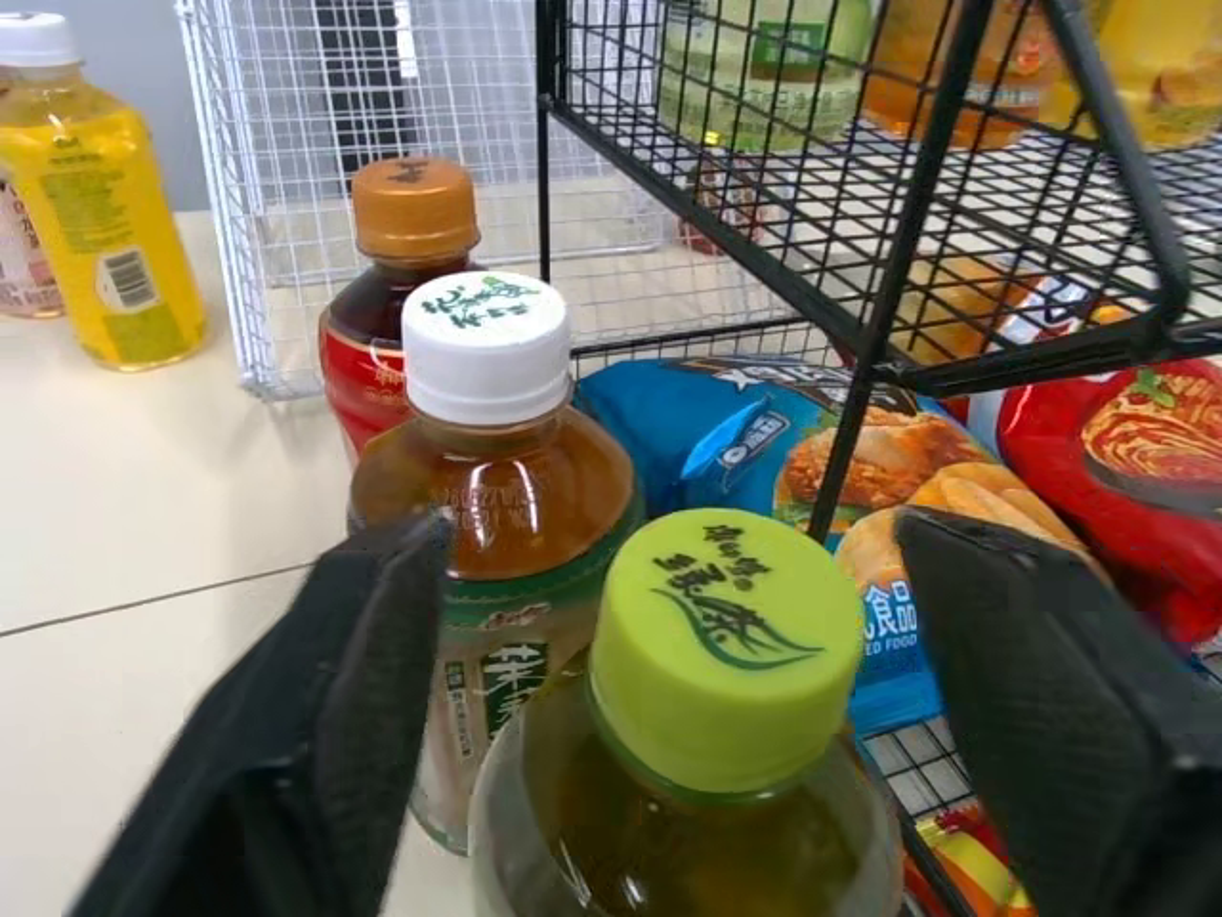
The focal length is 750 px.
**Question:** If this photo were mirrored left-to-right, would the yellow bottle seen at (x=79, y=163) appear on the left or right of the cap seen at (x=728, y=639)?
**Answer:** right

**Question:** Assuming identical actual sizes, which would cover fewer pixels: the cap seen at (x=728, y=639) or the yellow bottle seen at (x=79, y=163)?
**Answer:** the yellow bottle

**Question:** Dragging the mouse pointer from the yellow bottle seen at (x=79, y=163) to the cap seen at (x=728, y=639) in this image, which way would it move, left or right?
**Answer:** right

